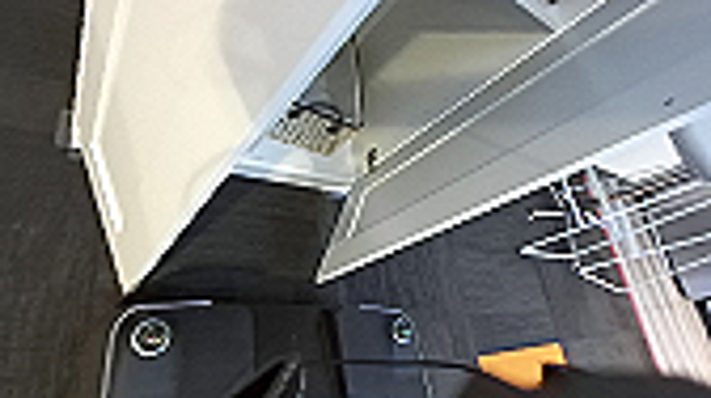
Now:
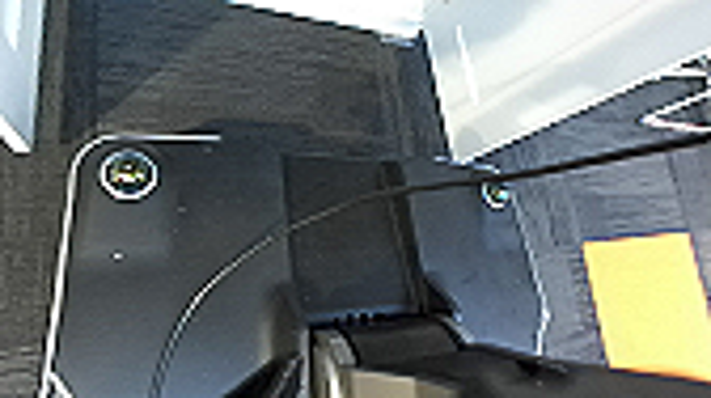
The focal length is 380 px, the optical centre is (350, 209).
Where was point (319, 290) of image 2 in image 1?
out of view
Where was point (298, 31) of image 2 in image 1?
[260, 192]
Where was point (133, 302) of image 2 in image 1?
out of view
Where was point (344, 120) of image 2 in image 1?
[292, 261]
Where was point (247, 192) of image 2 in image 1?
[228, 344]
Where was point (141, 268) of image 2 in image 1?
out of view
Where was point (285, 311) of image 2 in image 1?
out of view
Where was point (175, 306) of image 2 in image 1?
out of view
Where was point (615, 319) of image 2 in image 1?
out of view
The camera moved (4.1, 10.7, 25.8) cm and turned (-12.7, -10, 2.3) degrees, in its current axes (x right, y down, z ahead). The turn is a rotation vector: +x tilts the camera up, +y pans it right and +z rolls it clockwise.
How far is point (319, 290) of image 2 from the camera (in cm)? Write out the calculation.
Same point in image 1: out of view, so can't triangulate
Estimated depth ≈ 48.4 cm
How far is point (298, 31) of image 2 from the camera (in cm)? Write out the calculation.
Same point in image 1: (260, 192)
Lens distortion: small
With the camera's turn undone = (260, 192) rotated by (12.7, 10, -2.3) degrees = (324, 109)
Shift in y = 109 - 31 = 78 px
Pixels from centre = 109 - 209 = -100 px
Depth = (focal length × move down - pixels from centre × move ahead) / shift = (380 × 10.7 - (-100) × 25.8) / 78 = (4066 - (-2580)) / 78 = 6646 / 78 = 85.2 cm
